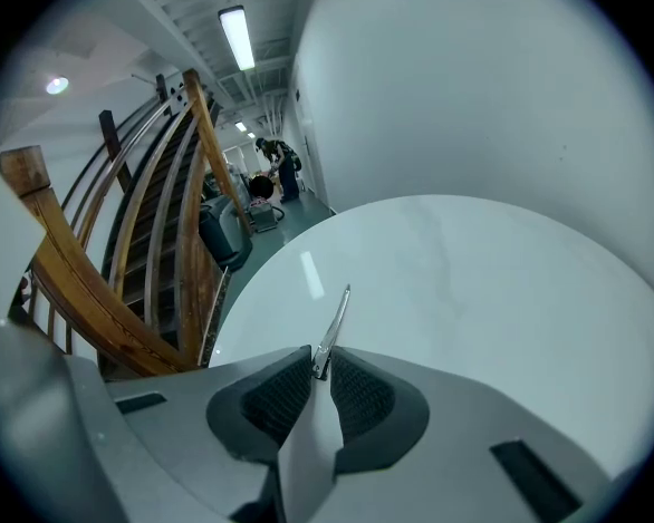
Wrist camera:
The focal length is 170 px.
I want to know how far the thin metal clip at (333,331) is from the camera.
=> 13.1 cm
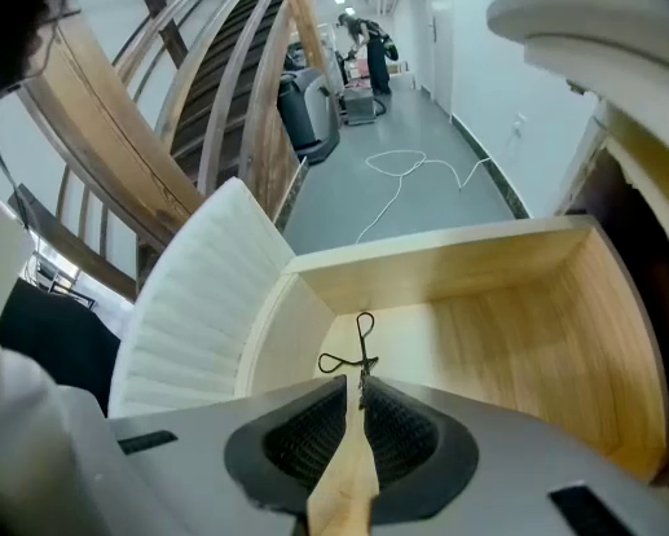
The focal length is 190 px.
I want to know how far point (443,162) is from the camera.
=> 121.7 cm
